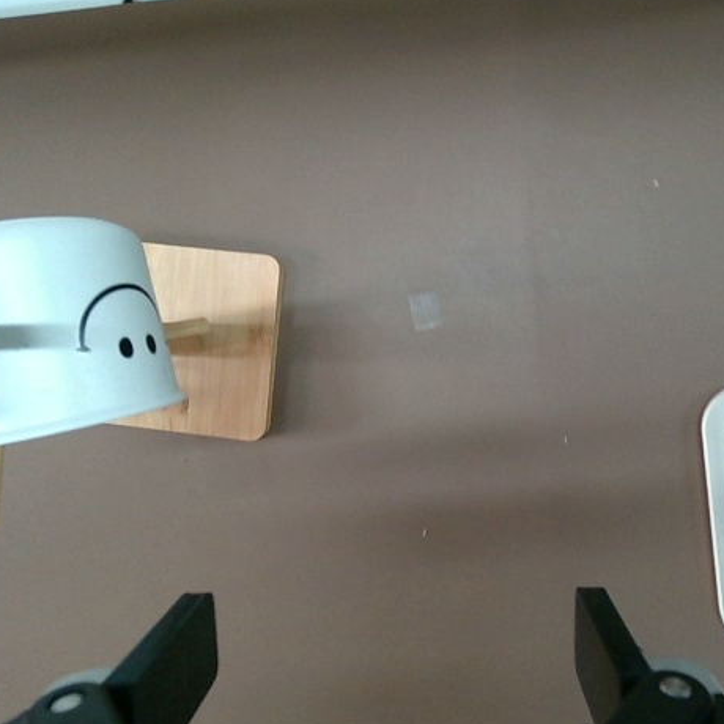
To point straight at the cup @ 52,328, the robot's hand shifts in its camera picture up.
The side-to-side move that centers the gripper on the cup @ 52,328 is 0.146 m left.
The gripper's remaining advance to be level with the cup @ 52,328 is 0.088 m.
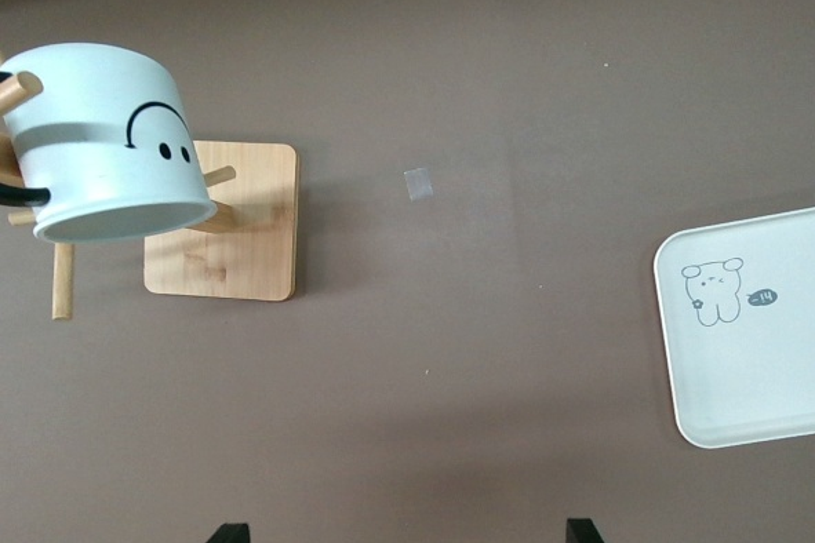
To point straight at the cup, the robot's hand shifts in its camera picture up.
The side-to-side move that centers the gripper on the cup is 0.165 m left.
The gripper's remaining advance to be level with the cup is 0.120 m.
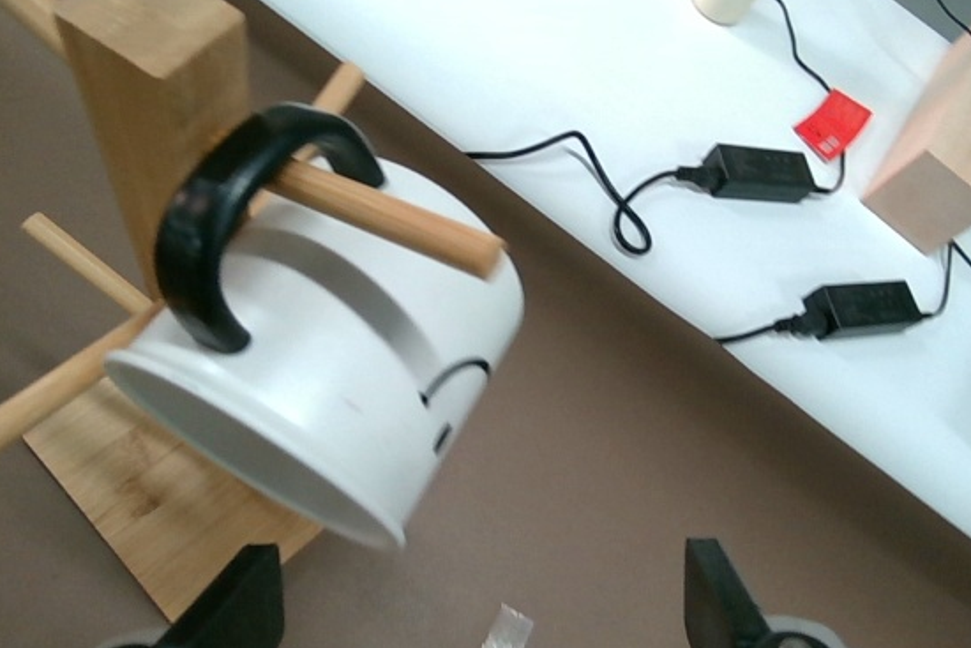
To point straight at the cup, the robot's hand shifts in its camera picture up.
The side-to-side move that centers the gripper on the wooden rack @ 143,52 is 0.068 m left.
